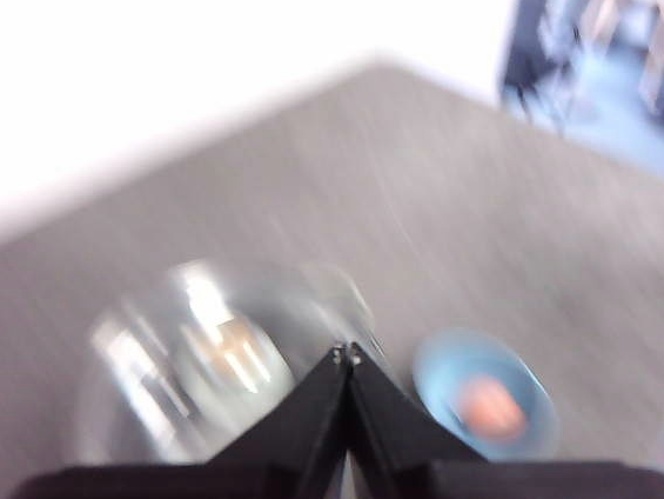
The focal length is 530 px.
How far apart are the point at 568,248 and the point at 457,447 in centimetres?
69.7

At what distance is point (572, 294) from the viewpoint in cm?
65.4

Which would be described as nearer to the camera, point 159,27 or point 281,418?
point 281,418

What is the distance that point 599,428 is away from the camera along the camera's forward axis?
1.732 ft

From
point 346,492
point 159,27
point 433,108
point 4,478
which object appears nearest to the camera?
point 346,492

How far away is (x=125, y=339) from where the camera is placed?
434mm

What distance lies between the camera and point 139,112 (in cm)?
84.8

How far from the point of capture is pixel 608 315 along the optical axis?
631 millimetres

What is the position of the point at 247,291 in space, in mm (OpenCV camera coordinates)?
(-77, 38, 487)

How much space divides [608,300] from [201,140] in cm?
62.7

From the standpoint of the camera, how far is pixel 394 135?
885 millimetres

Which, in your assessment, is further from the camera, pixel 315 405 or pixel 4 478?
pixel 4 478

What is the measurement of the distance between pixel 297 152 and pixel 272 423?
77.6 centimetres

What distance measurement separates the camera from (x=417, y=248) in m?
0.703

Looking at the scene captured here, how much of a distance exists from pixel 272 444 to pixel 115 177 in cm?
77.3

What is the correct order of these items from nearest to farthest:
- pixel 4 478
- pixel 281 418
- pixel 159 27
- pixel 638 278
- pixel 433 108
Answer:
pixel 281 418, pixel 4 478, pixel 638 278, pixel 159 27, pixel 433 108

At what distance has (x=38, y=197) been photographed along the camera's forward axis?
0.750 meters

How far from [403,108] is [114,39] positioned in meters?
0.469

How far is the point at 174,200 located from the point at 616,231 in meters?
0.619

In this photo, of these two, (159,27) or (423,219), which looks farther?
(159,27)

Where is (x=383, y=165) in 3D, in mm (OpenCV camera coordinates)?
(80, -131, 828)

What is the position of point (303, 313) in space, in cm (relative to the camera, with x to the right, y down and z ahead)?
(-2.6, 5.8, 48.3)

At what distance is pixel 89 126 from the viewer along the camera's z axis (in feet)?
2.625
